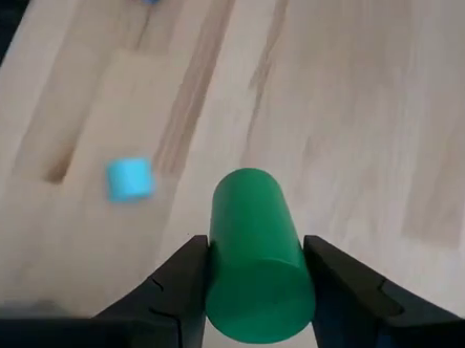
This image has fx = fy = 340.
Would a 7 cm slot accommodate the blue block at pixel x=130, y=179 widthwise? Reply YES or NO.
YES.

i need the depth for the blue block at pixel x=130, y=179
265 mm.

